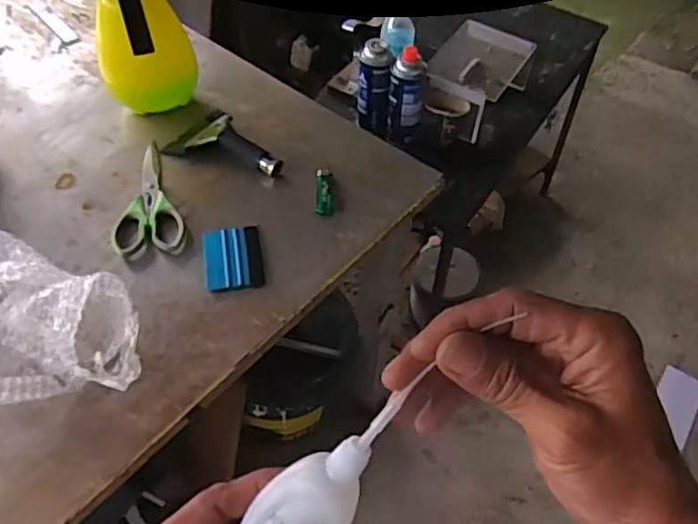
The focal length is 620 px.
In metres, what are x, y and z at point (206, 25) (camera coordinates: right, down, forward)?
(-0.424, -0.705, 1.891)

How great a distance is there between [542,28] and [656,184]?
783 millimetres

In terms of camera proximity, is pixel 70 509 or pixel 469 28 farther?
pixel 469 28

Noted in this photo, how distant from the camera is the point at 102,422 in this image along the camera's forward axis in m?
0.696

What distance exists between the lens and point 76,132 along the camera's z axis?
99.8 centimetres

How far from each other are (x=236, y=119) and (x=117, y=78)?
17.4 cm

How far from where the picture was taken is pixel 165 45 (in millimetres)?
907

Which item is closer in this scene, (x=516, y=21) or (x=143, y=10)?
(x=143, y=10)

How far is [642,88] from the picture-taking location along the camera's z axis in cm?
222.5

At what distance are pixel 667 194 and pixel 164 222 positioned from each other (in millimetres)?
1656

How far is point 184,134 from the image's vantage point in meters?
0.981

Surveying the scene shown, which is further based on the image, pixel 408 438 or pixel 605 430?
pixel 408 438

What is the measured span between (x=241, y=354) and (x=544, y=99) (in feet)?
3.005

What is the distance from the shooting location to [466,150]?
1.191 meters

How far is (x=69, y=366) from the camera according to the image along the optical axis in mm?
698

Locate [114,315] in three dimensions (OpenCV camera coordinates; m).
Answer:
(-0.277, 0.064, 0.759)

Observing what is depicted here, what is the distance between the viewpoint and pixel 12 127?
0.974m

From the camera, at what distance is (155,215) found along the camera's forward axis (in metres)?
0.857

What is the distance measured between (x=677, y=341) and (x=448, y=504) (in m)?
0.779

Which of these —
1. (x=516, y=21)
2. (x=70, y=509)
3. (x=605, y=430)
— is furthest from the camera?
(x=516, y=21)

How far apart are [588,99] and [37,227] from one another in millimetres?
1950

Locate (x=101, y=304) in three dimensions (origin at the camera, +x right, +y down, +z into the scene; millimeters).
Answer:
(-291, 50, 757)

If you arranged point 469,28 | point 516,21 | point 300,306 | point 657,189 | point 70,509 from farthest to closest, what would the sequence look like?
point 657,189 > point 516,21 > point 469,28 > point 300,306 > point 70,509
